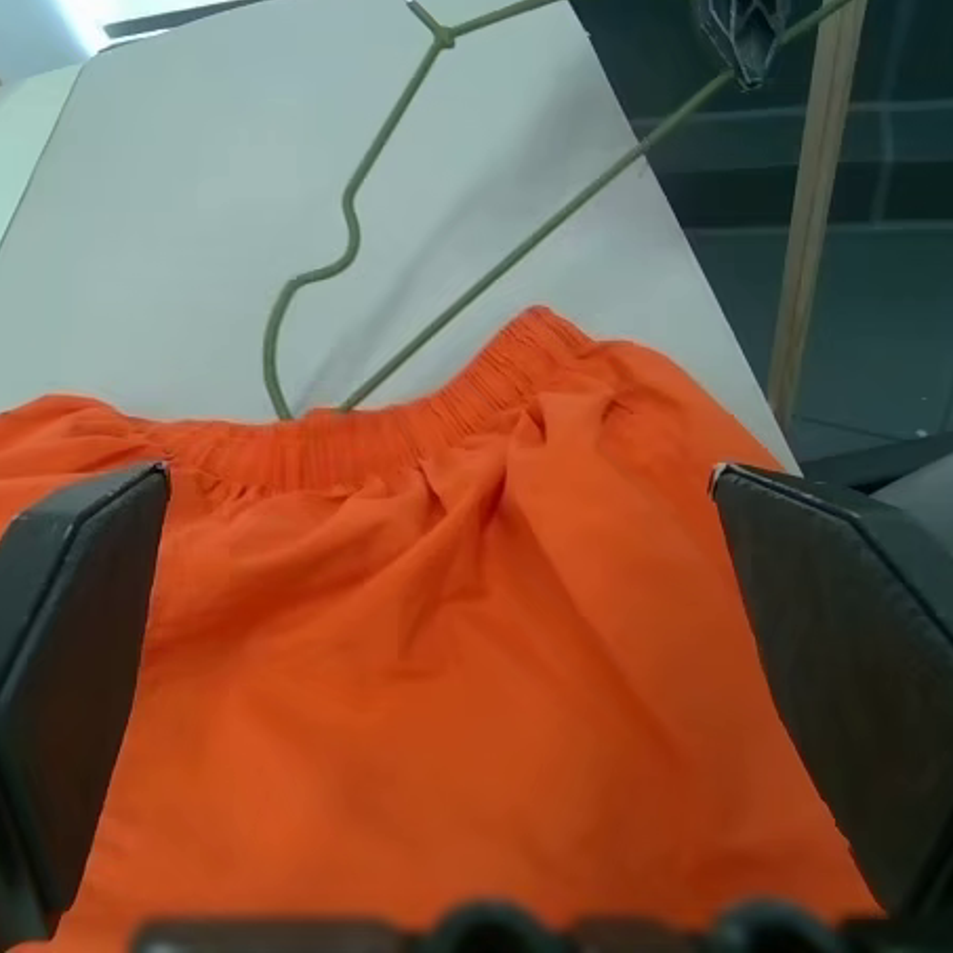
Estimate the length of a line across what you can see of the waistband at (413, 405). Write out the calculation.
True size ≈ 14.5 cm
Opposite edges: (196, 471), (585, 354)
Size in the image = √((585 - 196)² + (471 - 354)²) = 406 px
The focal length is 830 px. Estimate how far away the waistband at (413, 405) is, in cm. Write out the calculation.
Distance from the camera = focal length × true size / size in the image = 830 × 14.5 / 406 = 29.6 cm
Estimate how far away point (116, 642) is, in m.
0.084
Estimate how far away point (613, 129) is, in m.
0.415
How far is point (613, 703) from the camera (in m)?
0.214
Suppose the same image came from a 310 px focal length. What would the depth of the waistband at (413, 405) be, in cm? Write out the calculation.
Distance from the camera = focal length × true size / size in the image = 310 × 14.5 / 406 = 11.1 cm
